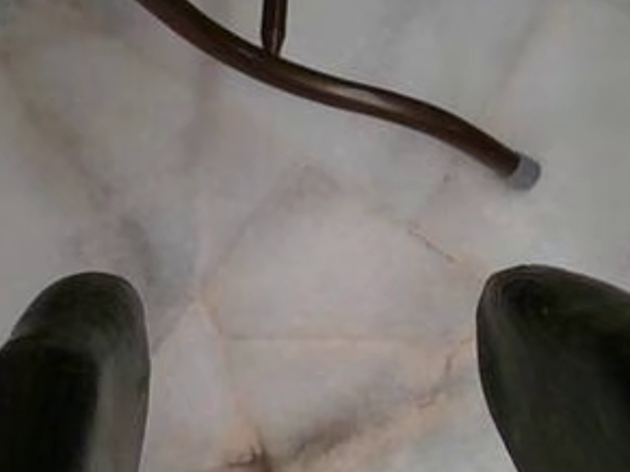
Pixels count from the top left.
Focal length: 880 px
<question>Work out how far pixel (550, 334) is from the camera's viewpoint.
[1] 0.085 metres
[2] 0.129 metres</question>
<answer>[1]</answer>
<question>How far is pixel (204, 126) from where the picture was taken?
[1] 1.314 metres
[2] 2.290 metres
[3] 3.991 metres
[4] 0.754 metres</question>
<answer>[4]</answer>
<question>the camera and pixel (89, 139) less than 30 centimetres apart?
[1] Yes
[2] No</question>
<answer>[2]</answer>
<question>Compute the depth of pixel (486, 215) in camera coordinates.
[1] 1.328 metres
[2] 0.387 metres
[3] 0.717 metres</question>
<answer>[3]</answer>
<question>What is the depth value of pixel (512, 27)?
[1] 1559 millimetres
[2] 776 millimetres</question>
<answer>[2]</answer>
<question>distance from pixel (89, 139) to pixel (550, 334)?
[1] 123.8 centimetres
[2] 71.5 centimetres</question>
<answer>[2]</answer>
